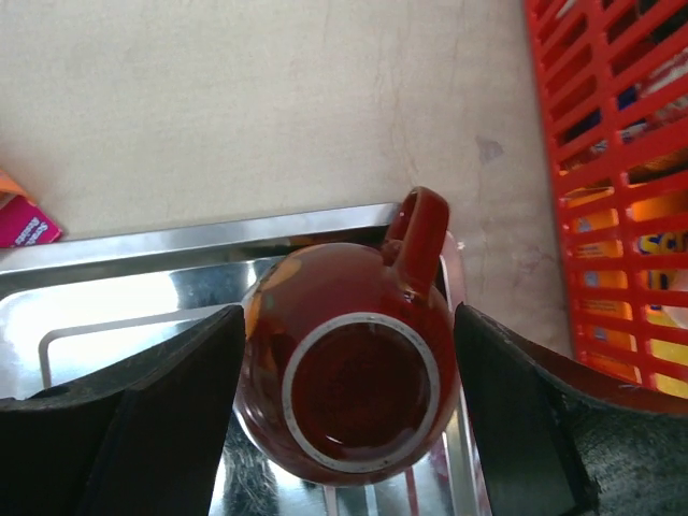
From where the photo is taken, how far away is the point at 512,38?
0.252 m

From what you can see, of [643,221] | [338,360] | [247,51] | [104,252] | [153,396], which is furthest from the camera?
[247,51]

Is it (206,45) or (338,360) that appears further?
(206,45)

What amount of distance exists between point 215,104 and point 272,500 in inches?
8.31

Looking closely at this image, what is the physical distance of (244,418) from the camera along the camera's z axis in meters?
0.157

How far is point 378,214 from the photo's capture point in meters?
0.229

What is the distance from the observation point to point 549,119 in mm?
237

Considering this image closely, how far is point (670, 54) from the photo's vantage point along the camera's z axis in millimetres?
154

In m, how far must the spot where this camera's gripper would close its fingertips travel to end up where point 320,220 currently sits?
0.086

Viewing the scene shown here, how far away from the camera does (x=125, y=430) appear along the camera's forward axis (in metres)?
0.070

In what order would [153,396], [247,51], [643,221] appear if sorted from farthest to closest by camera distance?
[247,51] → [643,221] → [153,396]

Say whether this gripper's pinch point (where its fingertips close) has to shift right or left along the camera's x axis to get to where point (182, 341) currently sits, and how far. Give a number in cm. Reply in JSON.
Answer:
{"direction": "left", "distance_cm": 4.2}

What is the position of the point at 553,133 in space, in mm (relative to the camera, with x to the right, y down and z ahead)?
(113, -74, 236)

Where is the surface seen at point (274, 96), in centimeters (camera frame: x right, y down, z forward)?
(-4.2, -9.2, 22.9)

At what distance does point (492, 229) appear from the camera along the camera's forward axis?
0.246 meters

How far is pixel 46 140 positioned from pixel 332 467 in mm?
208

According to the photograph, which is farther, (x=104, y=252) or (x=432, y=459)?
(x=432, y=459)

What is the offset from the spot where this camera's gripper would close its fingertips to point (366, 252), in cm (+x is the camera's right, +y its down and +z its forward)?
(0.7, -2.3, 2.0)

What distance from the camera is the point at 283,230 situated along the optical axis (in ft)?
0.722

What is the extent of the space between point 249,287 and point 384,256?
8.6 cm

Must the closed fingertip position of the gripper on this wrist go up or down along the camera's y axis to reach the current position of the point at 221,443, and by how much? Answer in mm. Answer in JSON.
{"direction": "down", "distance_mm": 34}

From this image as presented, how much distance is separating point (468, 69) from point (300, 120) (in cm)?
10.5

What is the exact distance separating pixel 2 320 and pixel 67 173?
3.07 inches

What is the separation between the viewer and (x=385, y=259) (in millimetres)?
165

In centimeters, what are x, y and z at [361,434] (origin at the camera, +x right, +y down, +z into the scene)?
(0.3, 5.9, 14.6)

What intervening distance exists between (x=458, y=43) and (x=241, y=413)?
0.758ft

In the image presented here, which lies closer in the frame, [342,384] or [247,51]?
[342,384]
